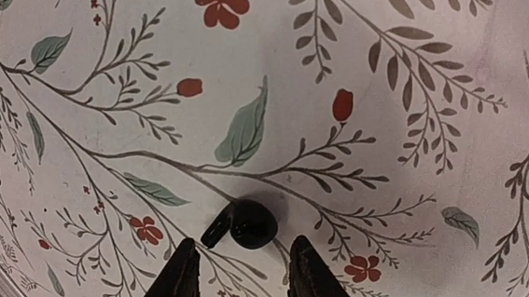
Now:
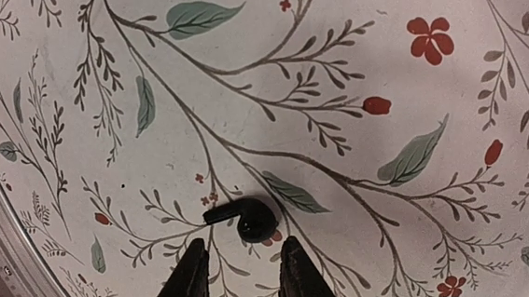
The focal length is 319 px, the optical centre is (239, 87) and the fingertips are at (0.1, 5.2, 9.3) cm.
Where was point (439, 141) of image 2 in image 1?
[267, 108]
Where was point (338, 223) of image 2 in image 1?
[202, 214]
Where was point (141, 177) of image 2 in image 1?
[53, 199]
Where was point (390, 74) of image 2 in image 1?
[192, 53]
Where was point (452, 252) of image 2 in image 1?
[342, 229]
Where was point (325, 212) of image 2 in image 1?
[185, 204]
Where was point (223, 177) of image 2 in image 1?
[100, 185]
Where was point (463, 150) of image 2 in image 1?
[301, 111]
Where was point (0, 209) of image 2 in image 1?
out of view
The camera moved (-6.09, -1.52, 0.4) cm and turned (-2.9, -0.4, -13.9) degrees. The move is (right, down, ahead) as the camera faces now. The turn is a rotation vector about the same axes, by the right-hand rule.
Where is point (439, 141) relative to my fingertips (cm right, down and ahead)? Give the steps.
Match in image 1: (267, 108)
Lens distortion: too large to triangulate
Depth by eye ≈ 9.4 cm
Right of the camera ≈ 6.9 cm
Down from the camera ≈ 1.9 cm
Offset = (right, down, depth) - fingertips = (6.9, 1.9, 9.4) - (0.1, 5.2, 9.3) = (6.8, -3.3, 0.1) cm
Is that point where the fingertips would close? no
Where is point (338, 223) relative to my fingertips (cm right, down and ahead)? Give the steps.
Match in image 1: (202, 214)
Lens distortion: too large to triangulate
Depth by eye ≈ 11.0 cm
Right of the camera ≈ 3.8 cm
Down from the camera ≈ 5.2 cm
Offset = (right, down, depth) - fingertips = (3.8, 5.2, 11.0) - (0.1, 5.2, 9.3) = (3.7, 0.0, 1.7) cm
Is that point where the fingertips would close? maybe
